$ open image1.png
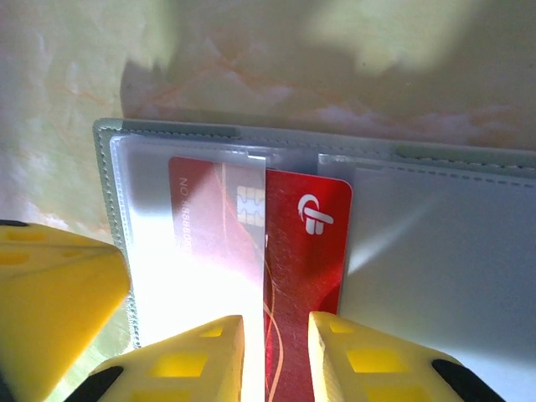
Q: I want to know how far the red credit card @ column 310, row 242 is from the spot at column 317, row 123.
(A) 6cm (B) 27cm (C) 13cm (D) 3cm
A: (D) 3cm
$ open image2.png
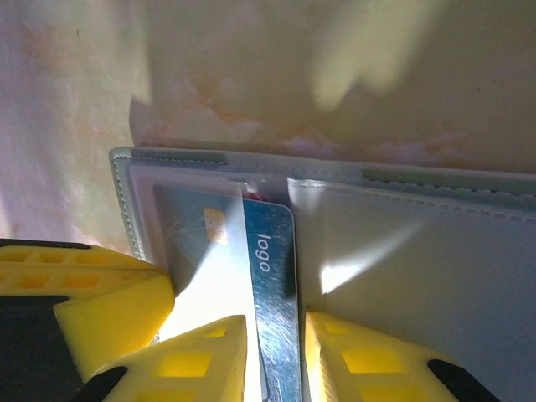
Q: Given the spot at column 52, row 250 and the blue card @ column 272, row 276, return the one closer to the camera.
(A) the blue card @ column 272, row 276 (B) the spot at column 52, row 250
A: (A) the blue card @ column 272, row 276
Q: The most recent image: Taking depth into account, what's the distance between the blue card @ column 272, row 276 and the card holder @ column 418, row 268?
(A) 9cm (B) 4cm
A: (B) 4cm
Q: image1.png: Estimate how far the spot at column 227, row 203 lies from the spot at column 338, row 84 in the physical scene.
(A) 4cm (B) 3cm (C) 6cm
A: (A) 4cm
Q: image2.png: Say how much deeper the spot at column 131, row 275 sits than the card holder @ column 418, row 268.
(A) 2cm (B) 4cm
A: (B) 4cm
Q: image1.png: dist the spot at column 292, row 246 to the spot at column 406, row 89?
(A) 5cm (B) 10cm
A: (A) 5cm
